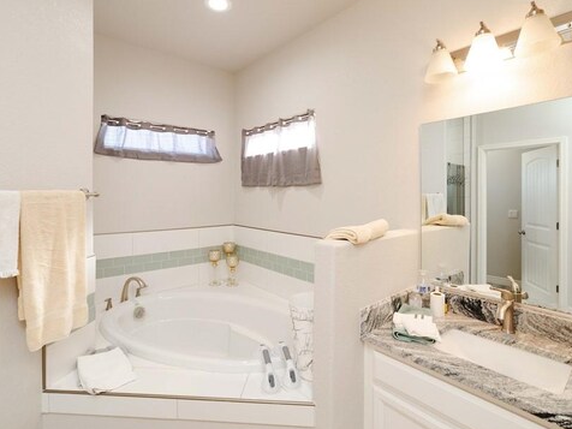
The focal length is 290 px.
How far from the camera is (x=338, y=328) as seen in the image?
126 cm

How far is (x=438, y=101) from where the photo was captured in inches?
61.4

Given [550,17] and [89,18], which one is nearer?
[550,17]

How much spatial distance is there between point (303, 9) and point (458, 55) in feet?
3.61

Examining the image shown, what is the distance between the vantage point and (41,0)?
132 centimetres

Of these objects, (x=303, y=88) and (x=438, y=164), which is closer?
(x=438, y=164)

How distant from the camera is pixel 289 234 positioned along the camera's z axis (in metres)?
2.54

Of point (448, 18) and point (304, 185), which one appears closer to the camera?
point (448, 18)

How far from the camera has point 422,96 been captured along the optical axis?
1619mm

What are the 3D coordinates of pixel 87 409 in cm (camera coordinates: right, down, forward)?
(-94, 91, 144)

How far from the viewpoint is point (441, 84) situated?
60.7 inches

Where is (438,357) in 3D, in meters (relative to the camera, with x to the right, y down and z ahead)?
(0.58, 0.54, 1.14)

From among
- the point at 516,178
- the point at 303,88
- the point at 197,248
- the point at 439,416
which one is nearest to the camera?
the point at 439,416

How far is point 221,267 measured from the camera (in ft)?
10.0

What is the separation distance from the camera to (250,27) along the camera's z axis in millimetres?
2164

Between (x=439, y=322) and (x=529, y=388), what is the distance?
1.63ft

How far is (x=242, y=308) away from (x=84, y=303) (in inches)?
49.6

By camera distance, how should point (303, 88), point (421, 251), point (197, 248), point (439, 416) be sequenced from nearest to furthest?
point (439, 416), point (421, 251), point (303, 88), point (197, 248)

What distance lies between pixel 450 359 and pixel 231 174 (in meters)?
2.52

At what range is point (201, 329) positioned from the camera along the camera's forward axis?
2554 millimetres

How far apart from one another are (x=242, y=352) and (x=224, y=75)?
8.58ft

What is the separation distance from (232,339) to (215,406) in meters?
1.09

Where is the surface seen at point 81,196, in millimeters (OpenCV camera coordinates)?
(-979, -91, 1405)
